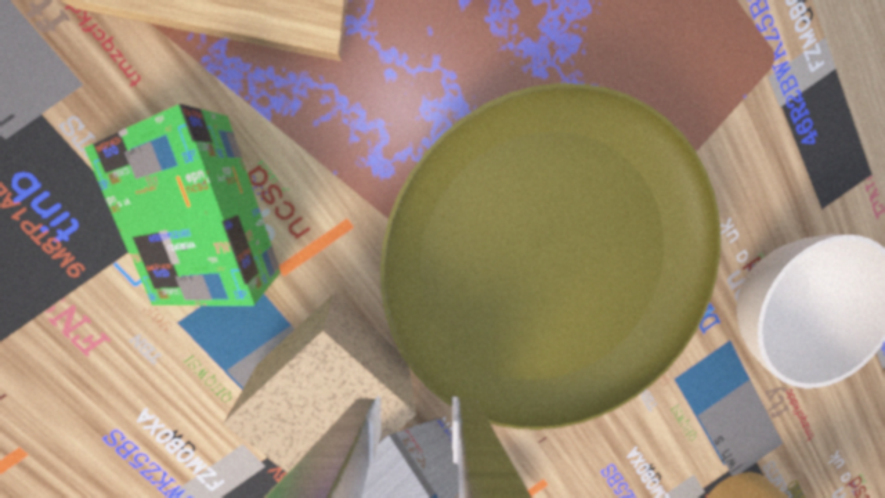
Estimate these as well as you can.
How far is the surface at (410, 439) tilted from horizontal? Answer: Approximately 90 deg.
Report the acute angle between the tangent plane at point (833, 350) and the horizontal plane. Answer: Approximately 69 deg.
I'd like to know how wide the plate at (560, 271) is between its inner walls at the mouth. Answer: Approximately 8.4in.
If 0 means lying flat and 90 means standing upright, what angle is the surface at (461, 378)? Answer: Approximately 29 deg.
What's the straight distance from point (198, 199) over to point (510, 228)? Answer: Approximately 6.8in.
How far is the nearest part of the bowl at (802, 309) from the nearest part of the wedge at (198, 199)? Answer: Approximately 11.8in.
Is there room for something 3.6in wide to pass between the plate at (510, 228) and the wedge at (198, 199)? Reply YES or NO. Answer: NO.
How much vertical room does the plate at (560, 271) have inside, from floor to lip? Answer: Approximately 0.8in.
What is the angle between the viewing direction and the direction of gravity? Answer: Approximately 15 deg.
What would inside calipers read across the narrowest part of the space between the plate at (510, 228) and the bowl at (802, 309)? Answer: Approximately 1.0in.
